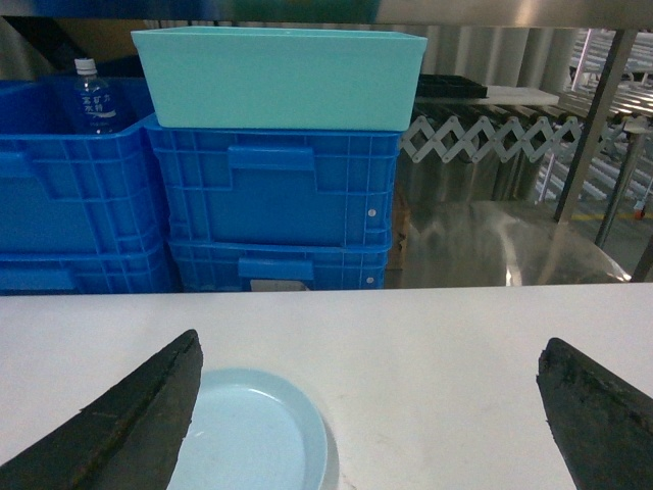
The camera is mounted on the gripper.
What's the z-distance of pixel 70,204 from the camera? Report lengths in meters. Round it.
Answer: 0.50
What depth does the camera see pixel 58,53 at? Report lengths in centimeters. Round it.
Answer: 118
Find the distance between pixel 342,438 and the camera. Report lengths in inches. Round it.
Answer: 14
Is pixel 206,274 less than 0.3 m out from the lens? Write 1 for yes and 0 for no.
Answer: 0
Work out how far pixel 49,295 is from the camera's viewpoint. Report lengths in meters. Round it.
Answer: 0.54
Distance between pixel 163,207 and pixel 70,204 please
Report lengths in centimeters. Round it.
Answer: 11
